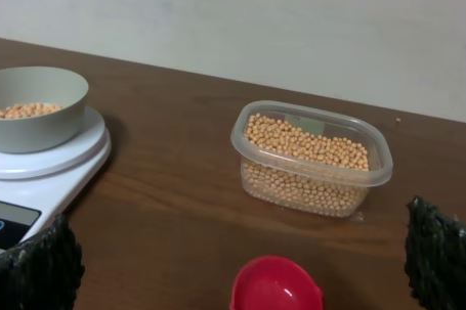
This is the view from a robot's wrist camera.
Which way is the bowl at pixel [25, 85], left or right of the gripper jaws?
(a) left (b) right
(a)
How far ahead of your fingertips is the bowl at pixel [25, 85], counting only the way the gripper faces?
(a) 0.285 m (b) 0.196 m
(a)
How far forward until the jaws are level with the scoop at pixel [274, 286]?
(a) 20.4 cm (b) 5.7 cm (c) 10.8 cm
(c)
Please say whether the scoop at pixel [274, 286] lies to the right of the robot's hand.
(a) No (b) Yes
(b)
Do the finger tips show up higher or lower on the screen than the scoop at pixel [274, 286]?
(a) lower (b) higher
(b)
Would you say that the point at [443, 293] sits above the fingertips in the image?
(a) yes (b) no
(b)
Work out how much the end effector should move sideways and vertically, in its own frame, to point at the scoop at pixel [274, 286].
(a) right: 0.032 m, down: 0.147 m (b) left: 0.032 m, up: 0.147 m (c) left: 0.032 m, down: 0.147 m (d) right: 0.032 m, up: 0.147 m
(a)
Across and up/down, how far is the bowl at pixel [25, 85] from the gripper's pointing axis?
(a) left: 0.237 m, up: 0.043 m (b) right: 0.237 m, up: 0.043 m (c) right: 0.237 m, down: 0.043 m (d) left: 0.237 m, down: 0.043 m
(d)
